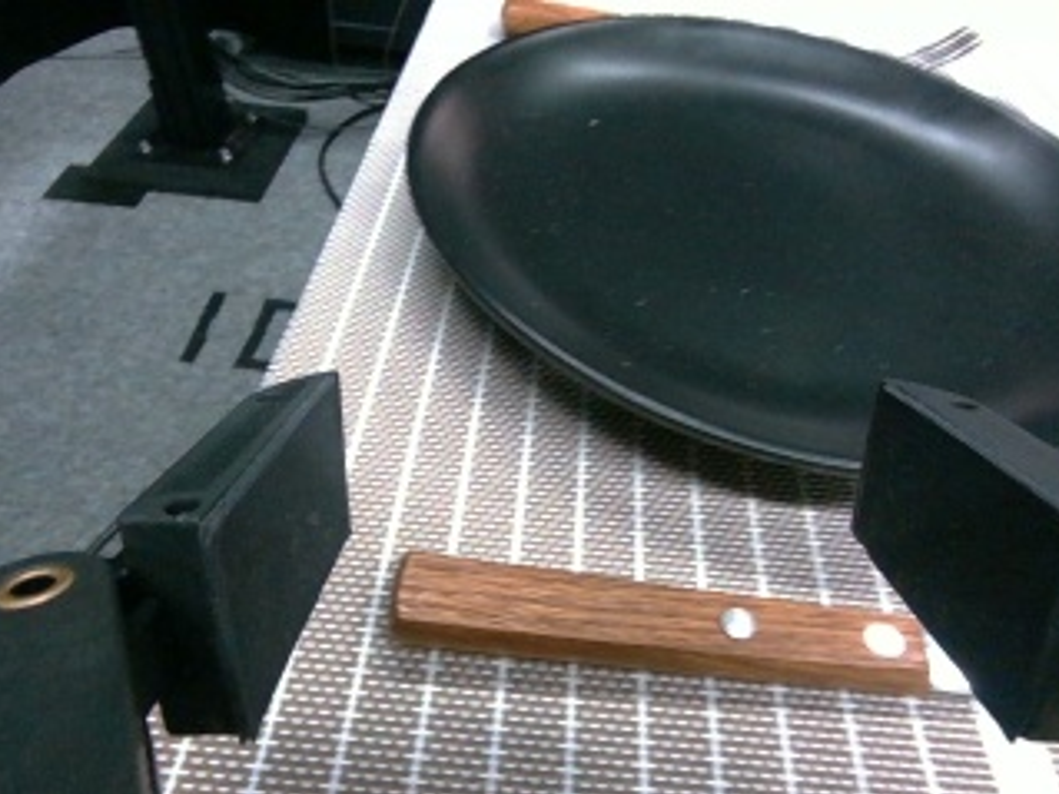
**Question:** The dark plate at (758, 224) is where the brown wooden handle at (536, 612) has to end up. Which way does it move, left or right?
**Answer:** Right.

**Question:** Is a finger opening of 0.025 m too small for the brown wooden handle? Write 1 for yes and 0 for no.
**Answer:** 0

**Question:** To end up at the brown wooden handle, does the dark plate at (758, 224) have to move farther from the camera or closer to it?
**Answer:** Closer.

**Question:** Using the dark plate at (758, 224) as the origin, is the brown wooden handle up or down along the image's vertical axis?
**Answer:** Down.

